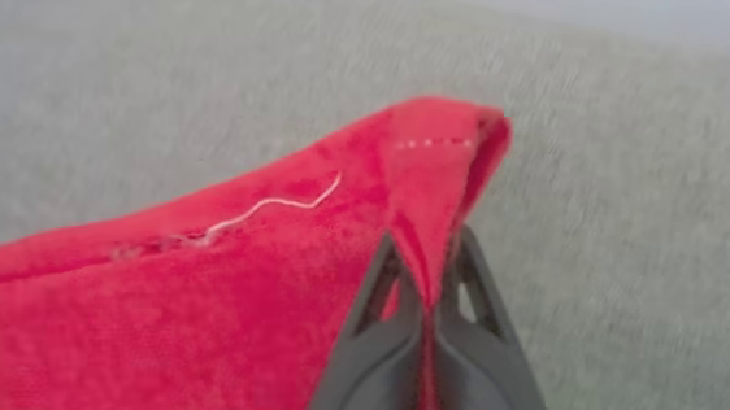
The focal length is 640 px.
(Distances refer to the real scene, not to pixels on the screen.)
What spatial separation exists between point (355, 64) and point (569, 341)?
0.119 metres

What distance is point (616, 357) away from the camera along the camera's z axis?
0.531 feet

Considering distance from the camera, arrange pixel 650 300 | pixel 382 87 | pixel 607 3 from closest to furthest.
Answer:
pixel 650 300
pixel 382 87
pixel 607 3

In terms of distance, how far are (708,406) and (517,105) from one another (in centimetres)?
10.6

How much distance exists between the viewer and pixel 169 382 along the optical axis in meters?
0.170

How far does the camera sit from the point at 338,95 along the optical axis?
217 millimetres

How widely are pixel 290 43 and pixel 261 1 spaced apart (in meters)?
0.027

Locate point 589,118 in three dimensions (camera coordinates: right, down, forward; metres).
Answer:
(0.073, -0.029, 0.203)

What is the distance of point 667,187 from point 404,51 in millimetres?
100

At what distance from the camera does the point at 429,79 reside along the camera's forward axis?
0.710 feet

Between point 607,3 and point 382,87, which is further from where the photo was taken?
point 607,3

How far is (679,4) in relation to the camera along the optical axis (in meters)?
0.402

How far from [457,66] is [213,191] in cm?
9.2

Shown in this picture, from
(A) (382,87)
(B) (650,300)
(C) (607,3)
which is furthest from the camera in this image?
(C) (607,3)

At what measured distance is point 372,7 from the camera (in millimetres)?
240

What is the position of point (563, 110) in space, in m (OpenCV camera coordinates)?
(0.065, -0.031, 0.206)

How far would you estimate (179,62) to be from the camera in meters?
0.232

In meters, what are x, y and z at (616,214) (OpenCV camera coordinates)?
(0.074, 0.003, 0.183)

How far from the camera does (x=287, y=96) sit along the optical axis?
21.8 centimetres

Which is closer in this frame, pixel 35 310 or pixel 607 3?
pixel 35 310

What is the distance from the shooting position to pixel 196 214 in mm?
196

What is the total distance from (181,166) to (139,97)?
1.43 inches

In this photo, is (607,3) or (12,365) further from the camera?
(607,3)
